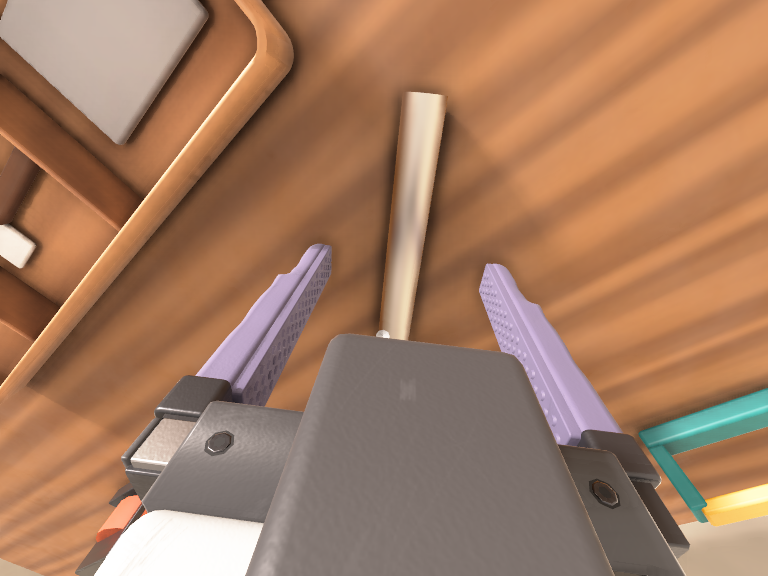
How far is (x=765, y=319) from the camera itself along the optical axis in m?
0.19

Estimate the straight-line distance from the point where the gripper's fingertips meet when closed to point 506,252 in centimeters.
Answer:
5.9

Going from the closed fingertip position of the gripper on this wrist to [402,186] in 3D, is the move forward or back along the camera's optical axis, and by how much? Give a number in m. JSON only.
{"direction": "back", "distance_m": 0.020}

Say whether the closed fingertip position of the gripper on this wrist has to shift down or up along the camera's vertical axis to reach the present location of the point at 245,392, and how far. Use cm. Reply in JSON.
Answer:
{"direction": "down", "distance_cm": 3.7}

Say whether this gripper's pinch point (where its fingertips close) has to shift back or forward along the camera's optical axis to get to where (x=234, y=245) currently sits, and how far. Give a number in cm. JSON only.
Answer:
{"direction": "forward", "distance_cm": 2.2}

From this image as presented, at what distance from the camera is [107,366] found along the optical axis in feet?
0.82

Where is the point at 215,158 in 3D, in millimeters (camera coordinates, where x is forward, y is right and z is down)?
(160, -86, -66)

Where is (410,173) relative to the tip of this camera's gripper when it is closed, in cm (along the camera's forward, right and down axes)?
(-2.5, 0.0, -4.2)

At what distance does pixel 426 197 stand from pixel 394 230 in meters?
0.02

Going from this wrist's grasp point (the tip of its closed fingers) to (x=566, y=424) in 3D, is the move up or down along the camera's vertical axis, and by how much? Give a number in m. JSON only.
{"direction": "down", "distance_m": 0.045}

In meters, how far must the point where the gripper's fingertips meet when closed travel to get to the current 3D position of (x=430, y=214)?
0.03

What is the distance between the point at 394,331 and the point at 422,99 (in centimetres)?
11.9

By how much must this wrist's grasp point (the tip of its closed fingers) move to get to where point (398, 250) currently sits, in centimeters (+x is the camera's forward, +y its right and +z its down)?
(-0.5, -0.5, -0.9)

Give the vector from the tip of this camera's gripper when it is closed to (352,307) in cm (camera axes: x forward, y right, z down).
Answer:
(3.7, -3.3, 2.3)

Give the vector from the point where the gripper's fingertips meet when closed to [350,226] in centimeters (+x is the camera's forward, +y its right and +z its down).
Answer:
(1.0, -3.1, -2.4)

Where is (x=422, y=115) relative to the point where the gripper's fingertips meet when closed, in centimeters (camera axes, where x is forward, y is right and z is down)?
(-3.7, 0.4, -6.2)

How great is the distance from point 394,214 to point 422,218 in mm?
14

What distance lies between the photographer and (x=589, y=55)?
0.435 feet

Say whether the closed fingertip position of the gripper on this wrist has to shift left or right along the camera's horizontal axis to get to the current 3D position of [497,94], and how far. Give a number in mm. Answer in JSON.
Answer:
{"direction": "right", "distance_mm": 39}

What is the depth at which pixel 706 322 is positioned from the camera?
190 mm
